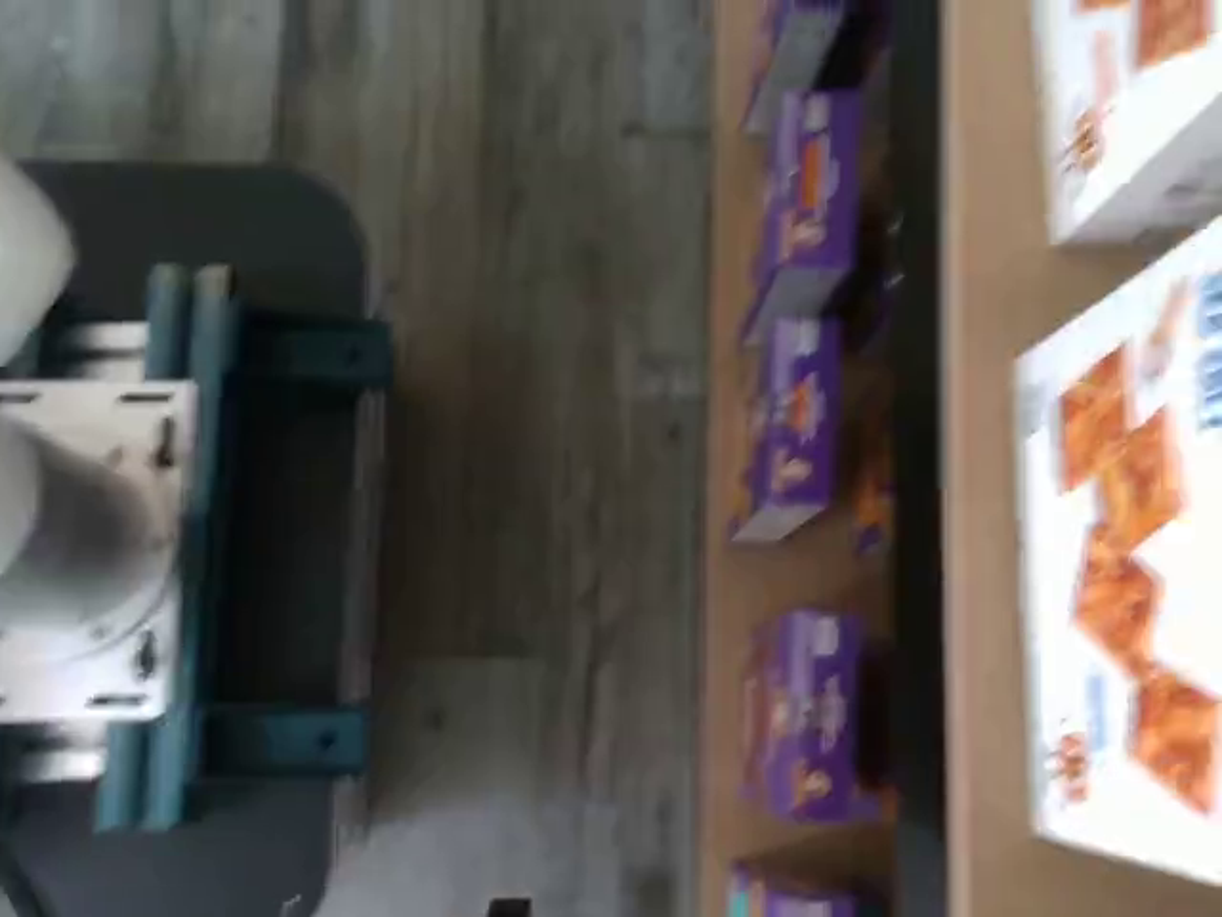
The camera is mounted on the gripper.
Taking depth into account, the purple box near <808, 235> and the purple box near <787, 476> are 180 mm apart.
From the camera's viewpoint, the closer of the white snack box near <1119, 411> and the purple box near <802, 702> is the white snack box.
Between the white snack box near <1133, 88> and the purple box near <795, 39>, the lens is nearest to the white snack box.
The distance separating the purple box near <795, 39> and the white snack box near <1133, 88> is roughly 653 mm.
